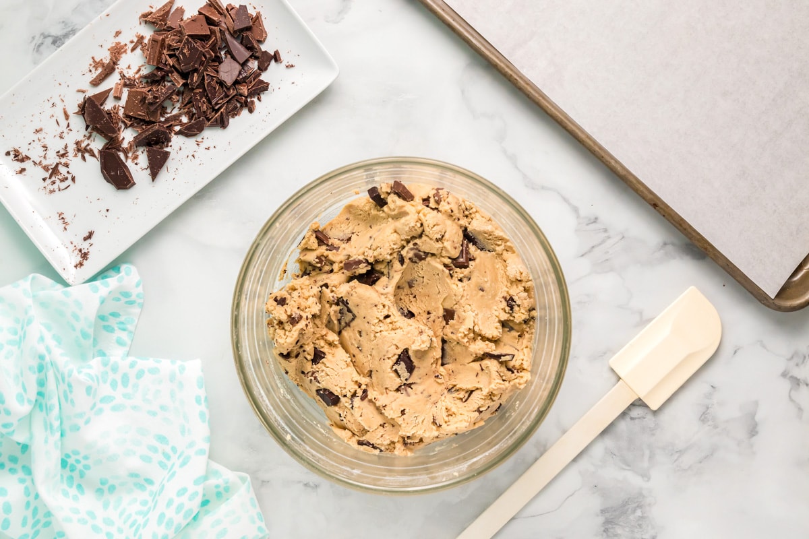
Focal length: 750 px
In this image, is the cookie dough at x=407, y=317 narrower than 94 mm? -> nope
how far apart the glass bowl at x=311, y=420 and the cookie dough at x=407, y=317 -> around 110 mm
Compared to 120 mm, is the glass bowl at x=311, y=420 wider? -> yep
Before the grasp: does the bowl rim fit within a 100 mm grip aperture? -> nope
